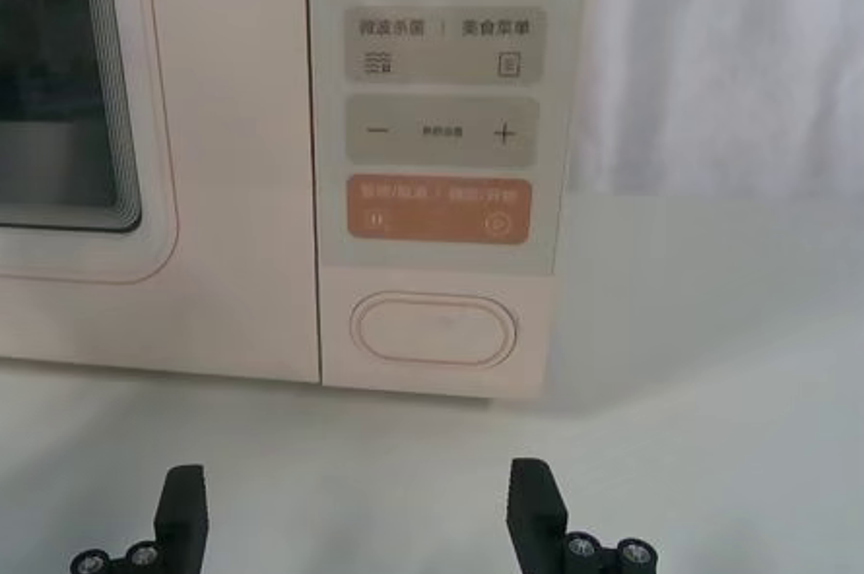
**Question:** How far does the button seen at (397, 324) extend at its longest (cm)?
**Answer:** 5.6 centimetres.

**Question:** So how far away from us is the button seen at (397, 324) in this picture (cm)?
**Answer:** 26.9 centimetres.

